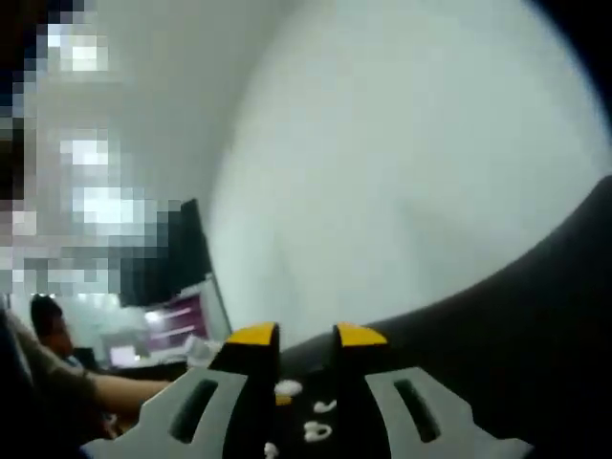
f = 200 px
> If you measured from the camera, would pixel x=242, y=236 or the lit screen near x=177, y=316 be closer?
That's the lit screen near x=177, y=316.
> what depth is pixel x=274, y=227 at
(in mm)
That's 1022mm.
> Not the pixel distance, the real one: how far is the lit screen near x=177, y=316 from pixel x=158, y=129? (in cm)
Estimated: 146.5cm.
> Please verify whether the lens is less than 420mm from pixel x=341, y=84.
no
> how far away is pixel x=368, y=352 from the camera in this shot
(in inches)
About 2.7in.
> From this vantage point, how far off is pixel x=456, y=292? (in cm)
38.2cm.
